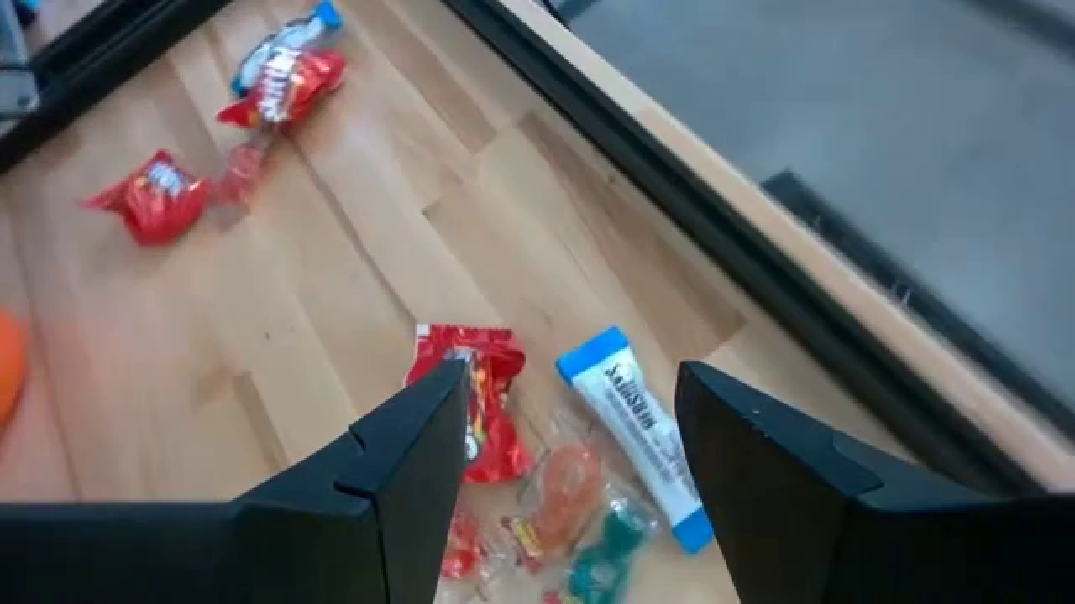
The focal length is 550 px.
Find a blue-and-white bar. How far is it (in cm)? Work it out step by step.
Pixel: (634, 432)
Edge pixels: (585, 342), (706, 546)
Span in the image = sqrt((706 - 585)^2 + (546 - 342)^2) = 237 px
Physical span ≈ 9.5 cm
Distance = focal length * physical span / span in the image = 550 * 9.5 / 237 = 22.0 cm
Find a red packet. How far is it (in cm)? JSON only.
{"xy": [479, 390], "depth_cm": 24.4}
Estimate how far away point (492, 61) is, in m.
0.34
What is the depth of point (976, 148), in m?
1.09
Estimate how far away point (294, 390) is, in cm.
29.3
